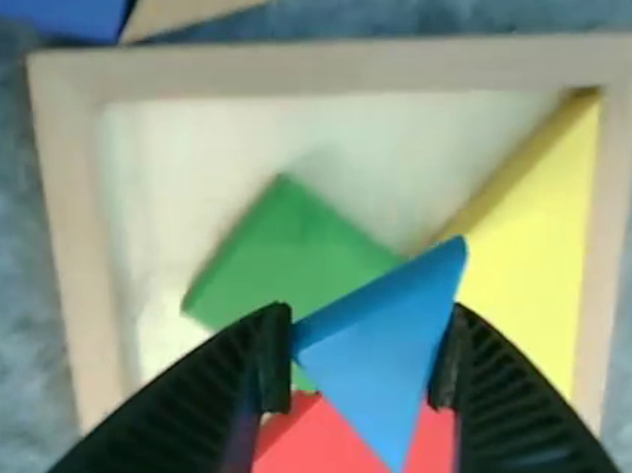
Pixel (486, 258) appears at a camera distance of 148 millimetres.
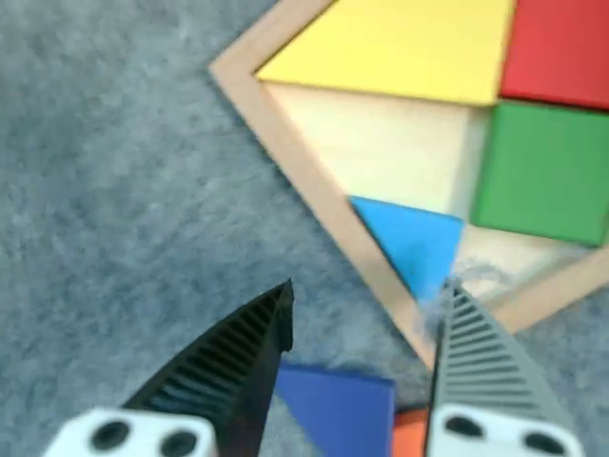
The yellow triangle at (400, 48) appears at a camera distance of 122 millimetres.
